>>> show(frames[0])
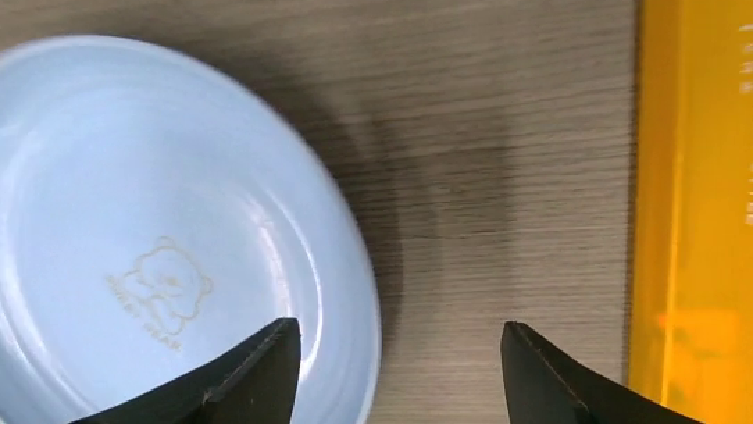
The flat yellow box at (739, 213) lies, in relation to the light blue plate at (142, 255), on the right side of it in the image.
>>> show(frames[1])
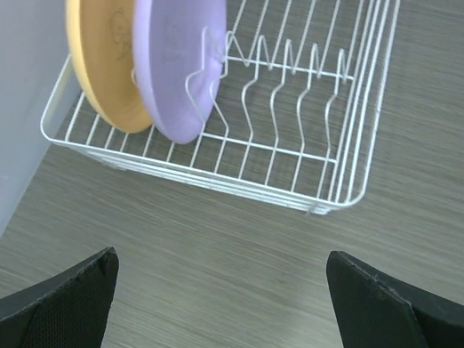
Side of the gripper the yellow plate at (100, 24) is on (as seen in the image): left
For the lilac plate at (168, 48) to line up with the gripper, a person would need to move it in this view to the right.
